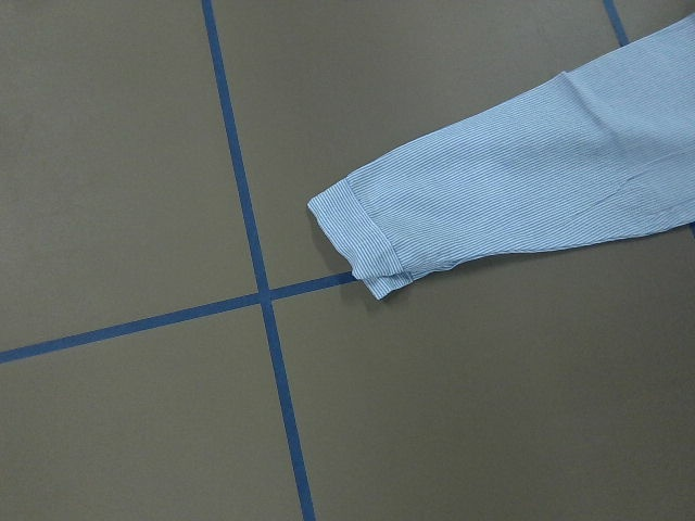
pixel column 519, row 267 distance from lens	18.0 inches
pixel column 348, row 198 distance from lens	18.4 inches
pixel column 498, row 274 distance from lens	18.0 inches
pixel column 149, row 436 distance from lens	17.0 inches
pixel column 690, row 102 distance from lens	19.2 inches
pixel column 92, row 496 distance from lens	16.7 inches
